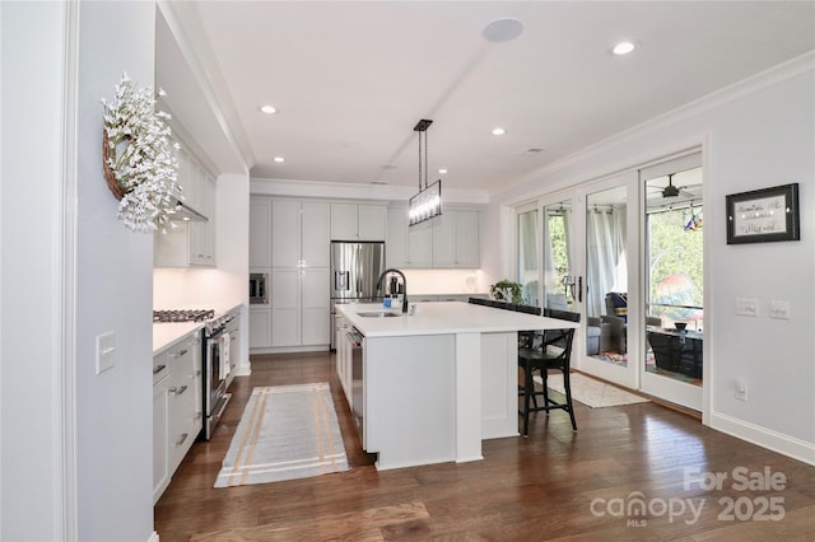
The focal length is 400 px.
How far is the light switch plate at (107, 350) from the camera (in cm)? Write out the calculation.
Edges: (105, 332), (105, 371)
Physical span ~ 13.2 cm
Span in the image = 371 - 332 = 39 px
Depth = focal length * physical span / span in the image = 400 * 13.2 / 39 = 135.4 cm
